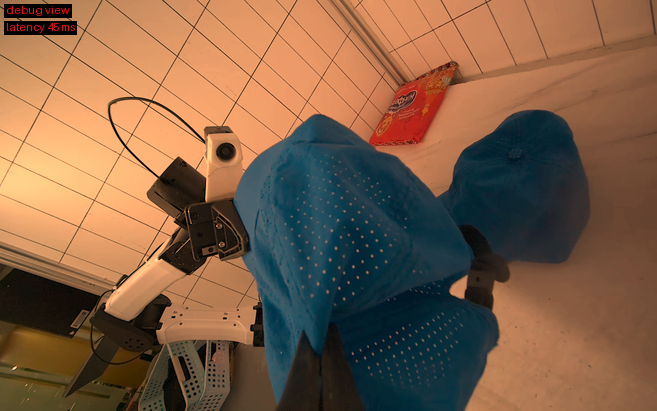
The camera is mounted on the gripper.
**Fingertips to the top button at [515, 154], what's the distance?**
About 36.5 centimetres from the top button at [515, 154].

